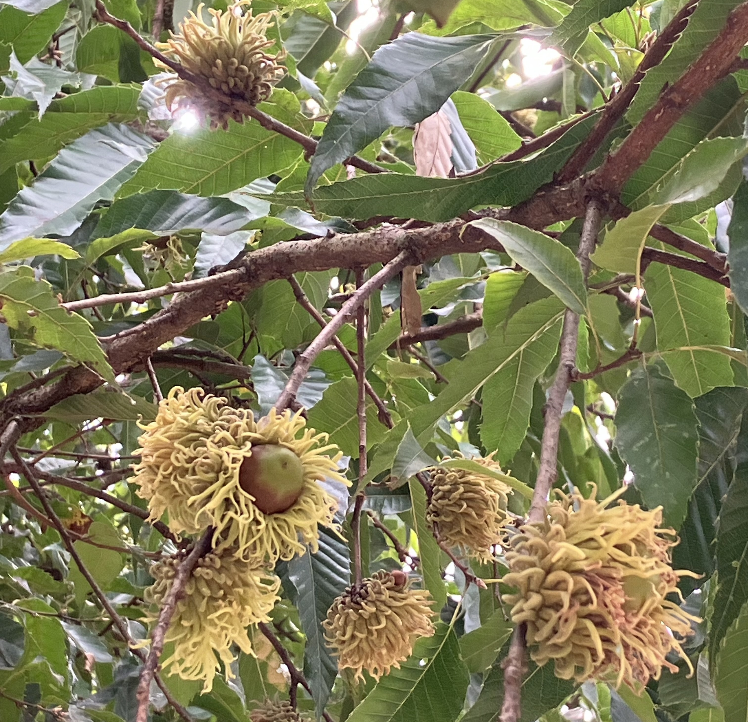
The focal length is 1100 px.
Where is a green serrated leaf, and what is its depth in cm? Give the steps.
Location: (441, 188)
Edges: (273, 202), (585, 137)
Span in the image = √((585 - 273)² + (202 - 137)²) = 319 px
Actual span ≈ 10.3 cm
Distance = focal length × actual span / span in the image = 1100 × 10.3 / 319 = 35.5 cm
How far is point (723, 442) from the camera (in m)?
0.358
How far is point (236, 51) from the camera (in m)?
0.356
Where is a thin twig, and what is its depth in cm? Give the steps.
Location: (362, 437)
Edges: (357, 585), (362, 268)
Span in the image = √((362 - 357)² + (585 - 268)²) = 317 px
Actual span ≈ 9.6 cm
Distance = focal length × actual span / span in the image = 1100 × 9.6 / 317 = 33.3 cm
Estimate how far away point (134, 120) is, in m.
0.460
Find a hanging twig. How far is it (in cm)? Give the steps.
Location: (338, 325)
Edges: (275, 406), (404, 250)
Span in the image = √((404 - 275)² + (406 - 250)²) = 202 px
Actual span ≈ 5.5 cm
Distance = focal length × actual span / span in the image = 1100 × 5.5 / 202 = 30.0 cm
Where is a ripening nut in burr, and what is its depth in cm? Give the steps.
Location: (237, 475)
Edges: (141, 436), (333, 514)
Span in the image = √((333 - 141)² + (514 - 436)²) = 207 px
Actual span ≈ 5.7 cm
Distance = focal length × actual span / span in the image = 1100 × 5.7 / 207 = 30.3 cm
